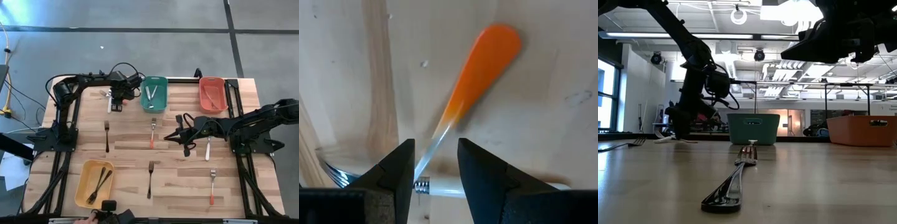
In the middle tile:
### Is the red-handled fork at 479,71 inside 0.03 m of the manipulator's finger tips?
nope

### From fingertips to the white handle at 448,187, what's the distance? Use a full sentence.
The gap between the jaw tips and the white handle at 448,187 is about 1.2 in.

